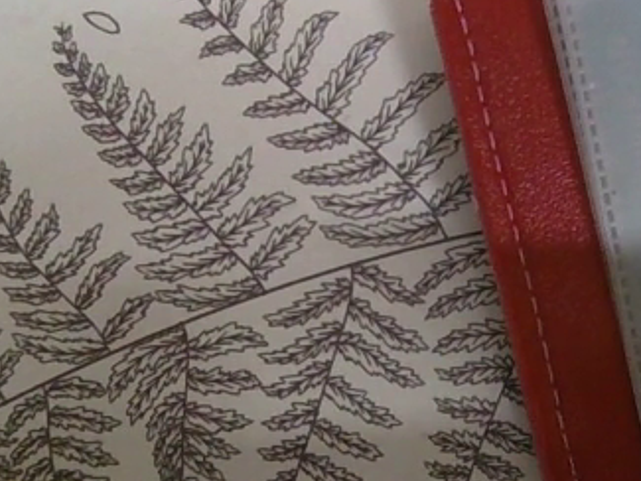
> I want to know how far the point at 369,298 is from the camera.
4.0 in.
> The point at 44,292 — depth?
4.0 in.
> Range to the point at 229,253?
4.0 in.
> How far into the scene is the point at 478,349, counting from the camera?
4.0 in.
